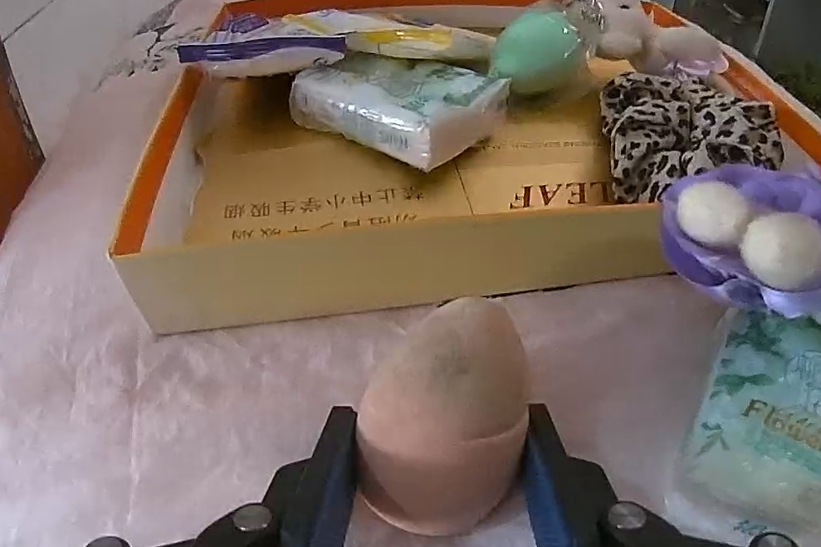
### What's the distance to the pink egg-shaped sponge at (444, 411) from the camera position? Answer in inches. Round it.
4 in

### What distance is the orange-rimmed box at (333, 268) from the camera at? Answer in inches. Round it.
5 in

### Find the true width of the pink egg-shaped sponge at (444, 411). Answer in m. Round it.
0.04 m

